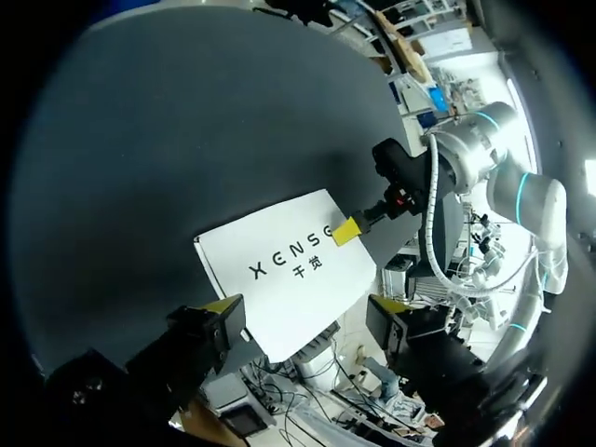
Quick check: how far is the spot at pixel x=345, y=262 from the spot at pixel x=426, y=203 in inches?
5.4
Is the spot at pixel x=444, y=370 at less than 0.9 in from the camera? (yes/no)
no
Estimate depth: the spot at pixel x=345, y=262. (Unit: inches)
10.2
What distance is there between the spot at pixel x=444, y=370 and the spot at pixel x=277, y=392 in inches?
47.9
